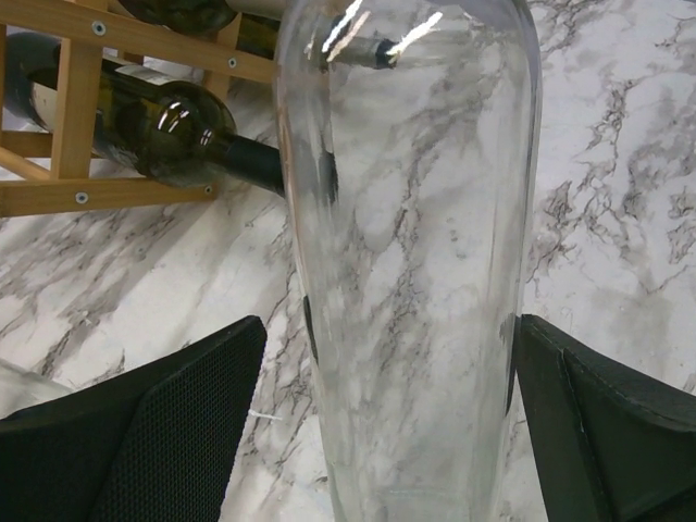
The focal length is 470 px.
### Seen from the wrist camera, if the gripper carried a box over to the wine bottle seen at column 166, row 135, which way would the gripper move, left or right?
Left.

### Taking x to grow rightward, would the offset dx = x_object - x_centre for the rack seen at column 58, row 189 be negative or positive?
Negative.

